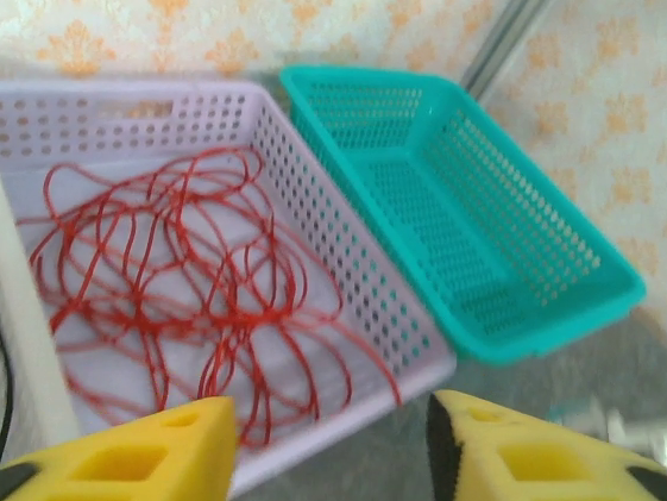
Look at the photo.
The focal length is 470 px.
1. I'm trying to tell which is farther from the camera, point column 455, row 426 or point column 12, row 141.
point column 12, row 141
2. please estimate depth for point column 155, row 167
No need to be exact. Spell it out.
eighteen inches
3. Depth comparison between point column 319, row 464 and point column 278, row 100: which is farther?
point column 278, row 100
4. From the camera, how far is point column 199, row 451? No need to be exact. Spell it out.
three inches
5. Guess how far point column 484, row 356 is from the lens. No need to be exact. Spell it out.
twelve inches
